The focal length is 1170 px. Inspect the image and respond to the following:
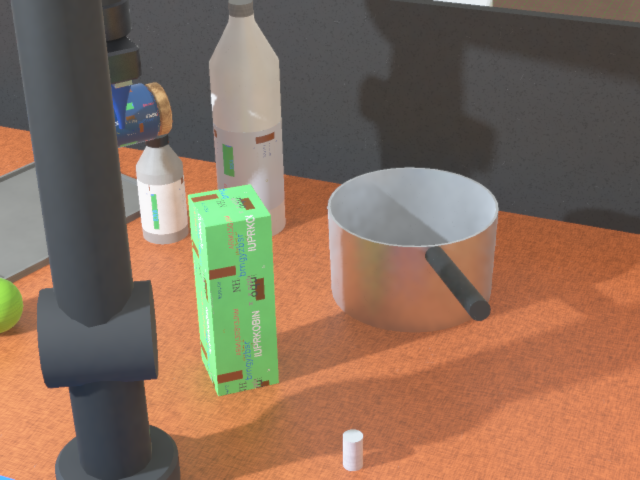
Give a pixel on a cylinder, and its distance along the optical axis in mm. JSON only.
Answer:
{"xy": [353, 450], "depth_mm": 1127}

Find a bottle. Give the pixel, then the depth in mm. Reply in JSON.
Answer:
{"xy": [248, 111], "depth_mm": 1453}

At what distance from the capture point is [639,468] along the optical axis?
113.4 cm

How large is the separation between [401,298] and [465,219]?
184mm

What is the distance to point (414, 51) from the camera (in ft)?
5.490

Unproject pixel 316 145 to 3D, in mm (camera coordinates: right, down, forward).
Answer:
(-5, -147, 1813)

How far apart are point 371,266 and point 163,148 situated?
13.55 inches

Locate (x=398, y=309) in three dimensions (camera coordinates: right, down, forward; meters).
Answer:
(0.090, 0.079, 1.333)

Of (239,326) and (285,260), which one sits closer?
(239,326)

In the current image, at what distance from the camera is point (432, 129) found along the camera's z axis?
1.721 m

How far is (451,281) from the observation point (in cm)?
119.8

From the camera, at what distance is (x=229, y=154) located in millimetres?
1487

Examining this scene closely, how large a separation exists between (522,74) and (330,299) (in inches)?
18.01

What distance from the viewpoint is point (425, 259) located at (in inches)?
51.02

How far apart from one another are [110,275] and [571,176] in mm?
876

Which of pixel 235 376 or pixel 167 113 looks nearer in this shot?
pixel 235 376

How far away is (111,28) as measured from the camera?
1275mm

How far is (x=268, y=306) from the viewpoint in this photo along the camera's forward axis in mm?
1214

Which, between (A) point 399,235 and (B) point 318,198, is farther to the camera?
(B) point 318,198
